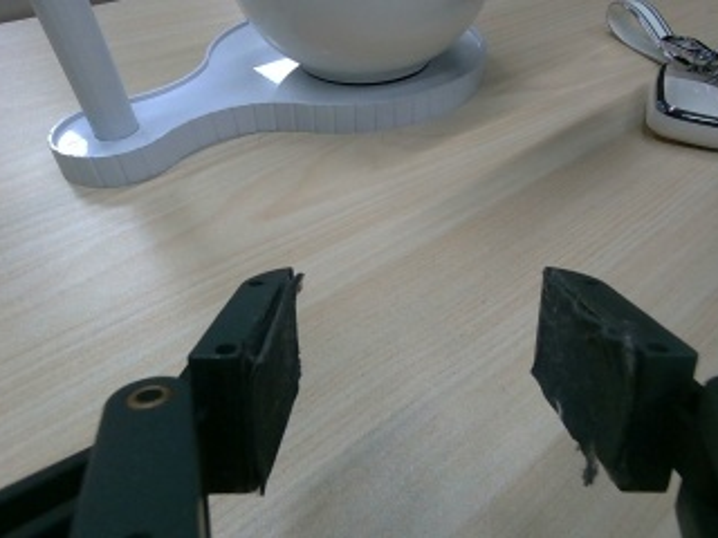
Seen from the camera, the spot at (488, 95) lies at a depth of 0.274 m.
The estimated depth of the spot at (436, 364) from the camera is 0.149 m.
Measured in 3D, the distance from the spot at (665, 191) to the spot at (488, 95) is 0.112 m.
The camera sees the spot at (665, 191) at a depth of 0.205 m.
